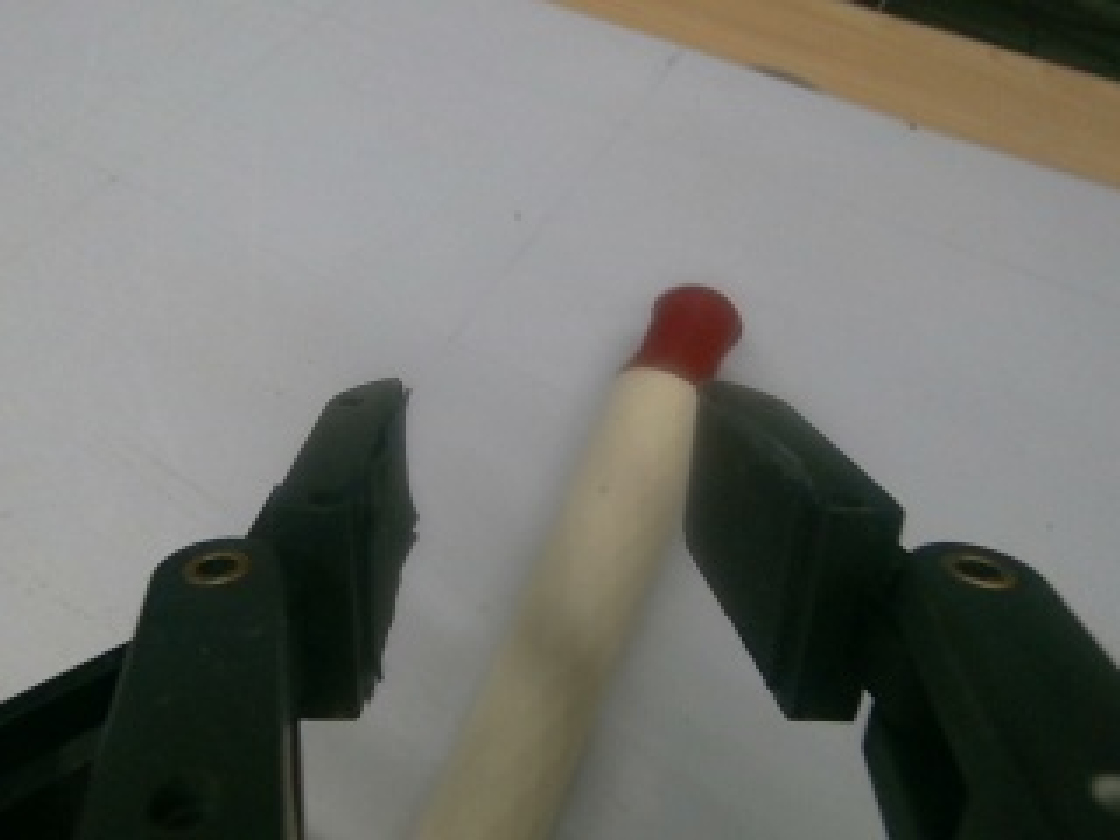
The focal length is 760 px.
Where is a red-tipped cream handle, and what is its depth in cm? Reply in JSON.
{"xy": [512, 761], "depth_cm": 12.6}
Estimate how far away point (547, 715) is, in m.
0.130
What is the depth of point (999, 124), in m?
0.271
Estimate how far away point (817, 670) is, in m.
0.074
